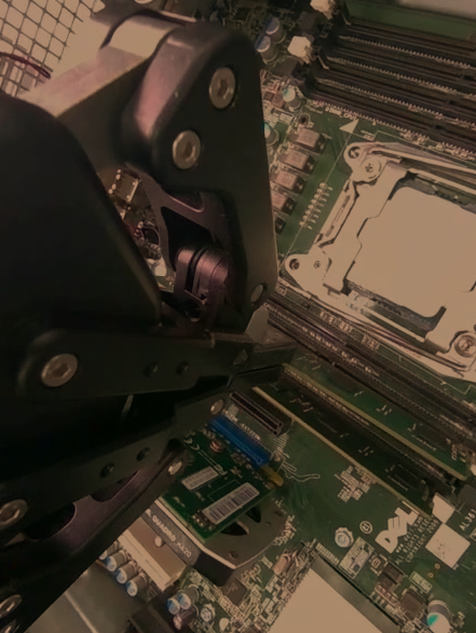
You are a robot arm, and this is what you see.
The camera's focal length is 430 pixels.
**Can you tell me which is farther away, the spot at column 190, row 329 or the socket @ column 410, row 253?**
The socket @ column 410, row 253

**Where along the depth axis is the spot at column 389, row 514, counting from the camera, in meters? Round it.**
0.17 m

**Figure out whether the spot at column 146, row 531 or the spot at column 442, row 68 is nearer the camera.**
The spot at column 442, row 68

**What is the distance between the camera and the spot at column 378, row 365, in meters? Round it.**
0.18 m

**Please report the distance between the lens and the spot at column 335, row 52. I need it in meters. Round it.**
0.19 m

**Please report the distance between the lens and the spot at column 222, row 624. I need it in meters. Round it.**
0.21 m

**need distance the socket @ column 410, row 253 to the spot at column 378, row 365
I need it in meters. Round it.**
0.05 m

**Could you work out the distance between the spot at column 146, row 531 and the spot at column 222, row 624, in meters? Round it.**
0.06 m

